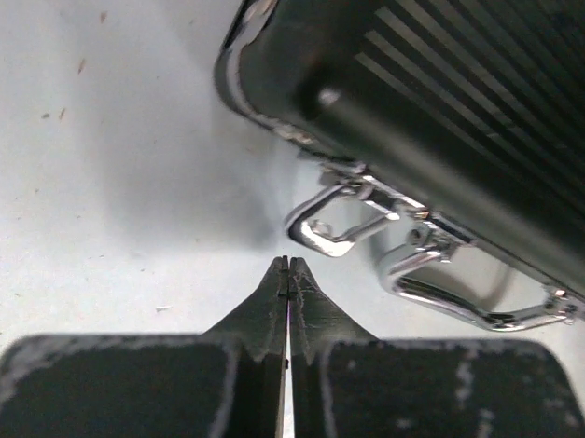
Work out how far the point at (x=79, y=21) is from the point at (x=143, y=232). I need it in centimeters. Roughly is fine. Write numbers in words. six centimetres
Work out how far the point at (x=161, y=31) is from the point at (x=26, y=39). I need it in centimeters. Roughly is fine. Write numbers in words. four centimetres
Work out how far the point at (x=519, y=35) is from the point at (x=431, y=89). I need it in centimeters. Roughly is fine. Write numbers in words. three centimetres
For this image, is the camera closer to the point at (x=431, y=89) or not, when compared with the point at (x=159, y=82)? yes
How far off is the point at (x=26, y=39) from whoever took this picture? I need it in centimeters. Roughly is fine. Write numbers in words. eleven centimetres
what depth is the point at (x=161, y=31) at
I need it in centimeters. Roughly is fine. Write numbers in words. twelve centimetres
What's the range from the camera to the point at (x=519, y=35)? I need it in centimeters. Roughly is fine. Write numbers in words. ten centimetres
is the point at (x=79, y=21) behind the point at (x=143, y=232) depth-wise no
